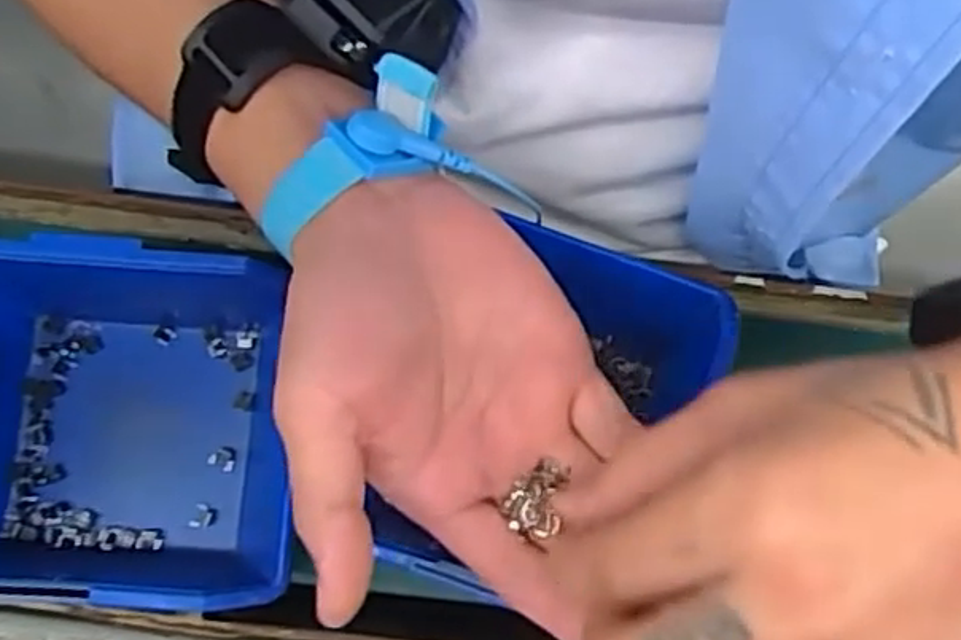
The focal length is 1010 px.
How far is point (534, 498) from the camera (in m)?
0.314
